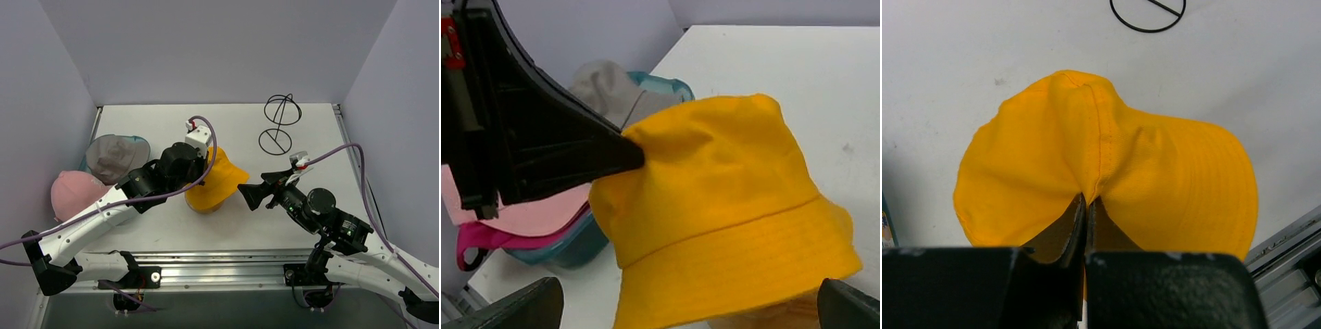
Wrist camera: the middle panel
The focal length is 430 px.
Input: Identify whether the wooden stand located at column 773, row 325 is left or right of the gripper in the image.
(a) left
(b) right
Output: b
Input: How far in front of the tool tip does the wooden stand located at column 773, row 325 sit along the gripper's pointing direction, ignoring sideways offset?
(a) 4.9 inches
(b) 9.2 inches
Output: a
